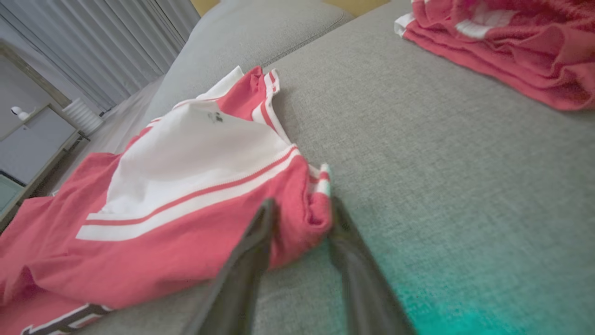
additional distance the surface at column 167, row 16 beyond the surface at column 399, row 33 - 249.7cm
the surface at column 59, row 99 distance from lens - 243.1cm
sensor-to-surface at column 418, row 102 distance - 12.9cm
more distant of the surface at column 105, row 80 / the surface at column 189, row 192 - the surface at column 105, row 80
